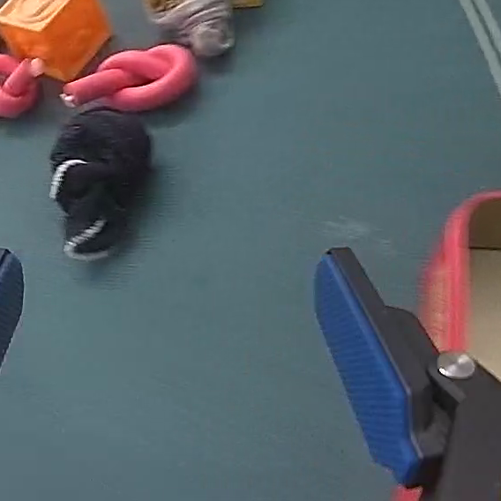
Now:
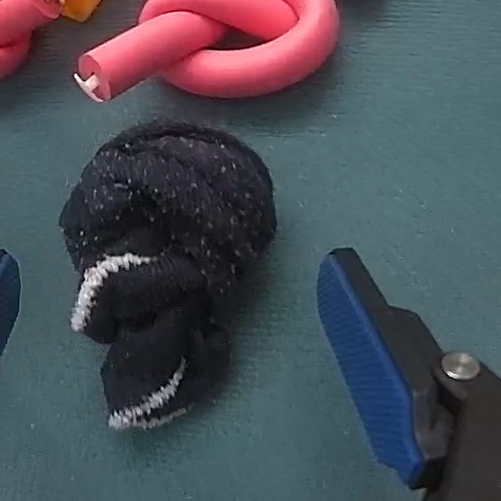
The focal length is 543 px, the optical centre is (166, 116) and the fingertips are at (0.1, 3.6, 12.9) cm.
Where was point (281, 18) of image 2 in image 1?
[163, 70]
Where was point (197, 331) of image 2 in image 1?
[110, 197]
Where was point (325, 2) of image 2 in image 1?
[186, 61]
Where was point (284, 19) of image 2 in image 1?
[164, 70]
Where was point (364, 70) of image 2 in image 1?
[214, 95]
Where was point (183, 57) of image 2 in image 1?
[112, 91]
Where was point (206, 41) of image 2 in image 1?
[125, 83]
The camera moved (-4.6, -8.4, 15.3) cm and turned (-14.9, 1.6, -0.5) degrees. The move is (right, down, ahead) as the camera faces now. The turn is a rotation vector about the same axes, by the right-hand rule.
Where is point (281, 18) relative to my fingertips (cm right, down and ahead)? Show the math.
Match in image 1: (163, 70)
Lens distortion: small
Without the rotation = (163, 70) rotated by (14.9, -1.6, 0.5) degrees = (148, -79)
Shift in x = 148 - 281 = -133 px
Pixels from centre = 148 - 166 = -18 px
Depth = (focal length · move right - pixels from centre · move ahead) / shift = (543 · (-4.6) - (-18) · 15.3) / (-133) = (-2497.8 - (-275.4)) / (-133) = -2222.4 / (-133) = 16.7 cm
Right of the camera = (x - centre x) · depth / focal length = (281 - 166) · 16.7 / 543 = 3.5 cm
Down from the camera = (y - centre y) · depth / focal length = (18 - 116) · 16.7 / 543 = -3.0 cm
Offset = (right, down, depth) - fingertips = (3.5, -3.0, 16.7) - (0.1, 3.6, 12.9) = (3.4, -6.6, 3.8) cm
Between the fingers? no
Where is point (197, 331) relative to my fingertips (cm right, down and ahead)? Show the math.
Match in image 1: (110, 197)
Lens distortion: noticeable, but triangulation still works here
Without the rotation = (110, 197) rotated by (14.9, -1.6, 0.5) degrees = (95, 54)
Shift in y = 54 - 331 = -277 px
Pixels from centre = 54 - 116 = -62 px
Depth = (focal length · move down - pixels from centre · move ahead) / shift = (543 · (-8.4) - (-62) · 15.3) / (-277) = (-4561.2 - (-948.6)) / (-277) = -3612.6 / (-277) = 13.0 cm
Right of the camera ≈ 0.8 cm
Down from the camera ≈ 5.5 cm
Offset = (right, down, depth) - fingertips = (0.8, 5.5, 13.0) - (0.1, 3.6, 12.9) = (0.7, 1.9, 0.1) cm
Between the fingers? maybe
